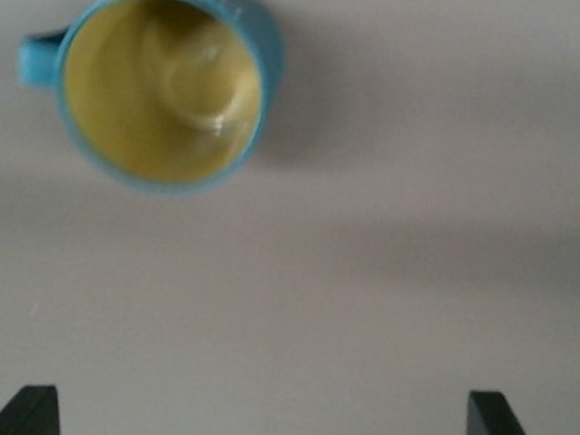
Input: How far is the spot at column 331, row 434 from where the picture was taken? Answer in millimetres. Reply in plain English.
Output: The depth of the spot at column 331, row 434 is 436 millimetres.
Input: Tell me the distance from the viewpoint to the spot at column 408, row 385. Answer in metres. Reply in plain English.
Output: The spot at column 408, row 385 lies at roughly 0.418 metres from the camera.
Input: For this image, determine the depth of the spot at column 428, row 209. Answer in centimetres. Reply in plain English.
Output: The z-distance from the camera to the spot at column 428, row 209 is 37.6 centimetres.
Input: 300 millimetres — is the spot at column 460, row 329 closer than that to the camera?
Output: No.
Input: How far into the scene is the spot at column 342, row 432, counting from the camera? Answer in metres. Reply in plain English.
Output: Seen from the camera, the spot at column 342, row 432 lies at a depth of 0.434 metres.
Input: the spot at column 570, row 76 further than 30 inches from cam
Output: No.
